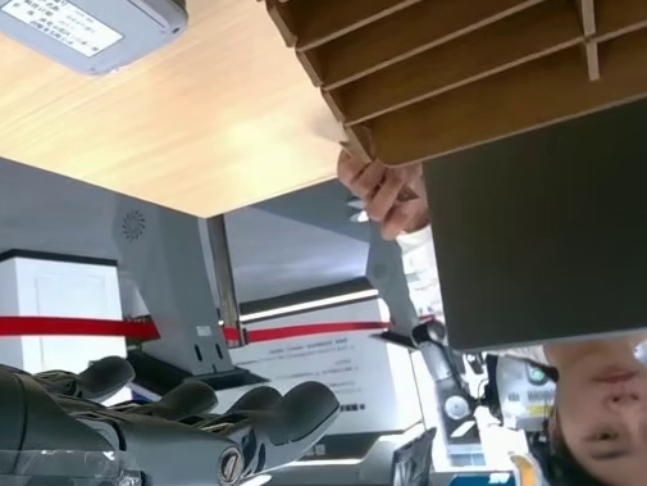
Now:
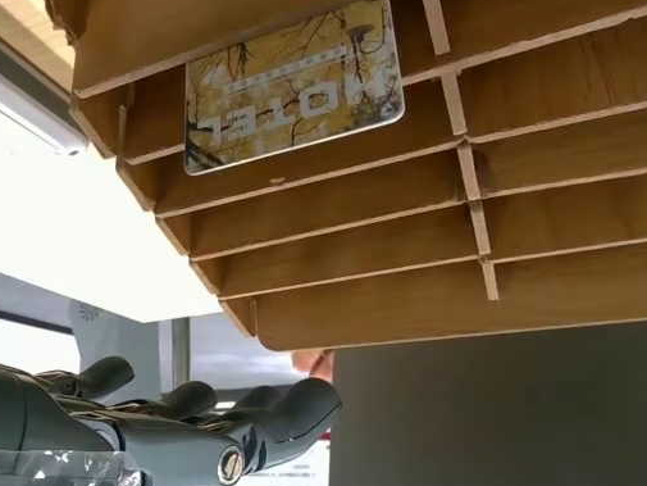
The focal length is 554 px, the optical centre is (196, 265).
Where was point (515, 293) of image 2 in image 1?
[613, 71]
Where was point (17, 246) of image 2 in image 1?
[97, 151]
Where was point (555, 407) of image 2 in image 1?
[640, 185]
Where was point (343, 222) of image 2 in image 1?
[464, 26]
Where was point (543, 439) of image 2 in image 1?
[631, 213]
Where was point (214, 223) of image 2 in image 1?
[341, 54]
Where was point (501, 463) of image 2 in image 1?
[594, 239]
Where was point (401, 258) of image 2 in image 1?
[511, 55]
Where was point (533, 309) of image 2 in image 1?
[629, 82]
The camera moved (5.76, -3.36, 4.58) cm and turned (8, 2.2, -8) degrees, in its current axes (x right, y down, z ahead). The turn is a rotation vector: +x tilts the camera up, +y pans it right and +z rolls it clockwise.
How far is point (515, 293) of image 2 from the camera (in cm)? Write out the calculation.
In image 1: (613, 71)
Lens distortion: too large to triangulate
Estimated depth ≈ 19.9 cm
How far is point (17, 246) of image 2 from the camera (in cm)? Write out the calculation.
In image 1: (97, 151)
Lens distortion: small
Without the rotation = (97, 151) rotated by (-8, -2.2, 8) degrees = (88, 215)
Parallax in x = 88 − 17 = 71 px
Pixels from centre = 88 − 196 = -108 px
Depth = (focal length × move right − pixels from centre × move ahead) / parallax = (554 × 5.76 − (-108) × 4.58) / 71 = (3191.04 − (-494.64)) / 71 = 3685.68 / 71 = 51.9 cm
